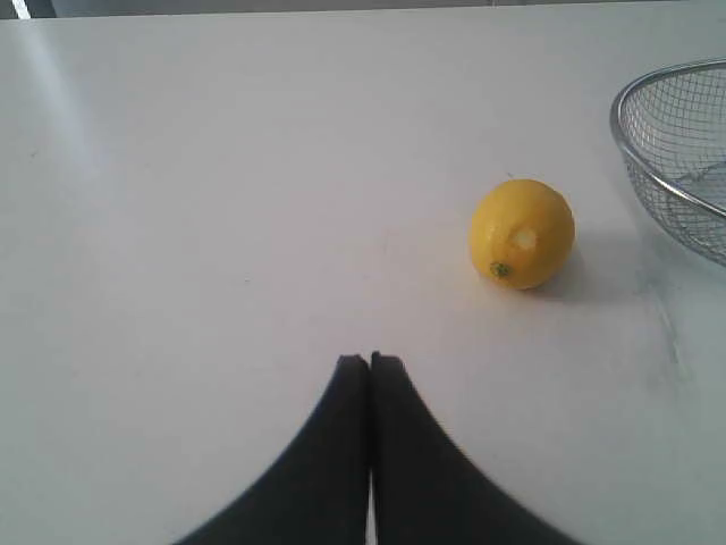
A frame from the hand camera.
Operator: I'd like the distance from the camera to the spot at pixel 154,100.
Robot: ~50 centimeters.
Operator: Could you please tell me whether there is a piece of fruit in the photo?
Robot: Yes, there is a piece of fruit in the photo.
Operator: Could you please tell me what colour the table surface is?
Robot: The table surface is white.
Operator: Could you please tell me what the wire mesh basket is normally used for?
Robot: It is normally used for holding, draining or straining food.
Operator: Report the depth value at the spot at pixel 644,55.
Robot: ~56 centimeters.
Operator: Which one is farther, camera-wise: the lemon @ 520,234 or the spot at pixel 414,492?
Robot: The lemon @ 520,234.
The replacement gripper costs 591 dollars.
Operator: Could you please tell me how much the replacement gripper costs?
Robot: 591 dollars
